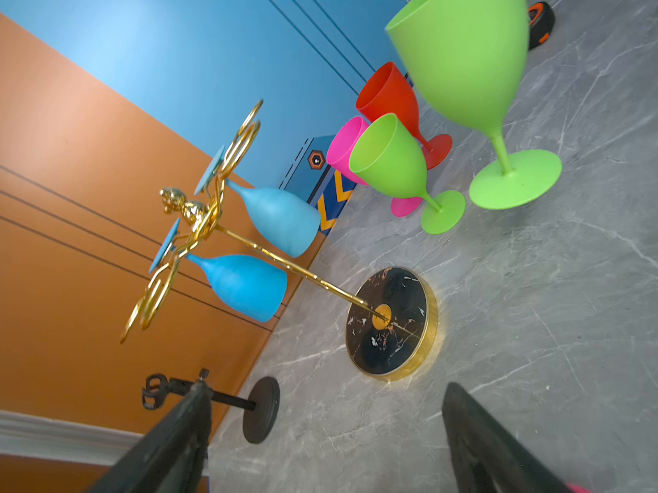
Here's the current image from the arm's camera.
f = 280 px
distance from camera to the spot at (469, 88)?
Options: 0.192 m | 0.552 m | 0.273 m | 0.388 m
0.192 m
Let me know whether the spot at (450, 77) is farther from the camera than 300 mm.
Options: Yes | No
No
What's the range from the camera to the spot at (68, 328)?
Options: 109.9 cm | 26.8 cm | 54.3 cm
54.3 cm
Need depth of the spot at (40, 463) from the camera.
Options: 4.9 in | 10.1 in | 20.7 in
20.7 in
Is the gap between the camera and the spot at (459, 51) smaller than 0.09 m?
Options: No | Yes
No
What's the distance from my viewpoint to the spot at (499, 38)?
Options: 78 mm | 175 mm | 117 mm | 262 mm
175 mm
